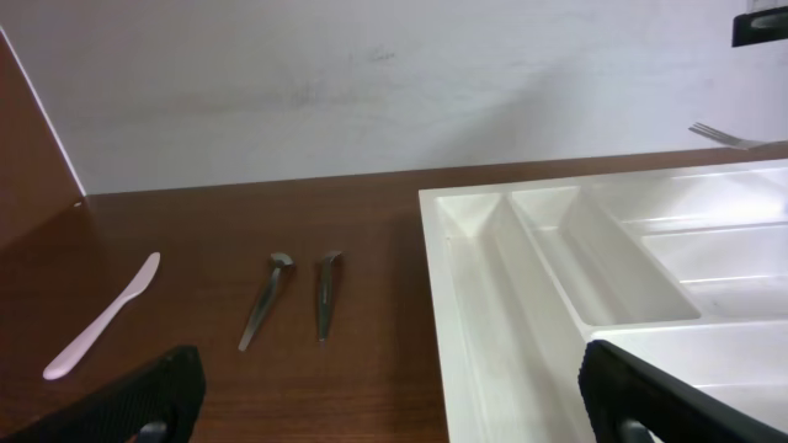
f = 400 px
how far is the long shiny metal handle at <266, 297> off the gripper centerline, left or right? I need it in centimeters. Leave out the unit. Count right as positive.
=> -12.5
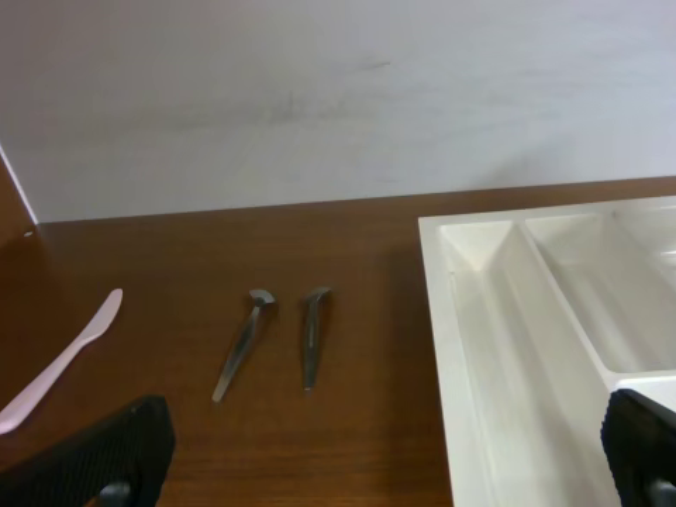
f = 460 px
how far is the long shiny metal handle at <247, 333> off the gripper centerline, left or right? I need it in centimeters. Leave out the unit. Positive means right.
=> -12.5
